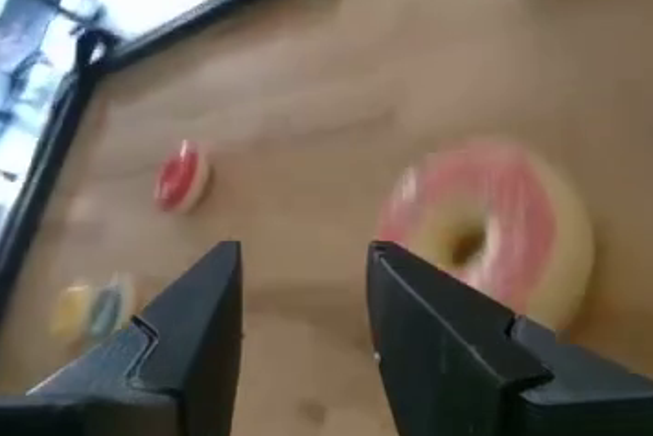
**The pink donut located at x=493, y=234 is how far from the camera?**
~23.4 centimetres.

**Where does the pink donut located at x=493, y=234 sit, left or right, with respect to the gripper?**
Right.

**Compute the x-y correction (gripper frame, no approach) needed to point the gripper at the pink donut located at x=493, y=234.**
8.1 centimetres right / 4.9 centimetres down.

